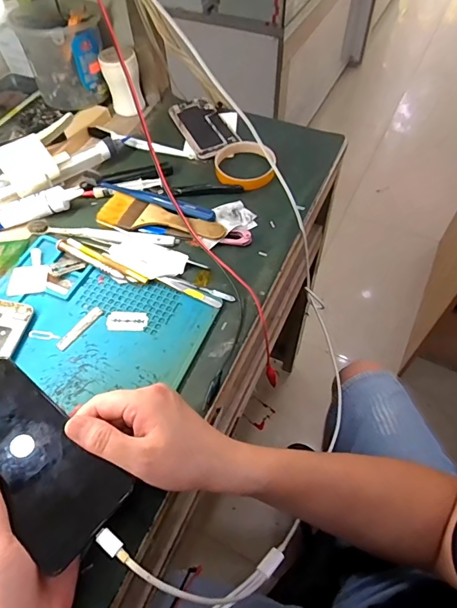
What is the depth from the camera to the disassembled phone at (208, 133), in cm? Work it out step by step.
Edge pixels: (180, 103), (214, 157)
True span across the view ≈ 9.7 cm
Apparent span = √((214 − 180)² + (157 − 103)²) = 64 px
Focal length ≈ 410 px
Distance = focal length × true span ÷ apparent span = 410 × 9.7 ÷ 64 = 62.1 cm
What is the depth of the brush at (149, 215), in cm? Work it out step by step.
Edge pixels: (97, 211), (227, 232)
True span across the view ≈ 16.1 cm
Apparent span = √((227 − 97)² + (232 − 211)²) = 132 px
Distance = focal length × true span ÷ apparent span = 410 × 16.1 ÷ 132 = 50.0 cm
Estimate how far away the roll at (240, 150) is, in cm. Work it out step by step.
Edge pixels: (214, 162), (276, 162)
True span across the view ≈ 8.5 cm
Apparent span = 276 − 214 = 62 px
Distance = focal length × true span ÷ apparent span = 410 × 8.5 ÷ 62 = 56.2 cm
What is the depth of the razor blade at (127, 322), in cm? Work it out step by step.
Edge pixels: (105, 321), (148, 322)
True span across the view ≈ 4.5 cm
Apparent span = √((148 − 105)² + (322 − 321)²) = 43 px
Distance = focal length × true span ÷ apparent span = 410 × 4.5 ÷ 43 = 42.9 cm
